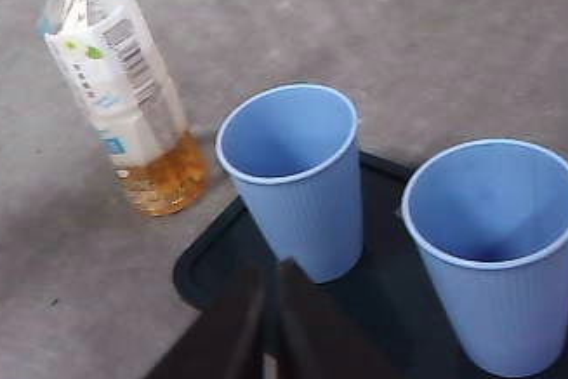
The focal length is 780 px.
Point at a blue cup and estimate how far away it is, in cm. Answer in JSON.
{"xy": [492, 207], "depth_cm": 42.3}
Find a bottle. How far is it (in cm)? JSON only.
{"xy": [96, 32], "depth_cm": 47.1}
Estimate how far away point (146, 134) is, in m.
0.527
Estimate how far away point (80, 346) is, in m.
0.506
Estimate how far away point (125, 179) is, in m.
0.559
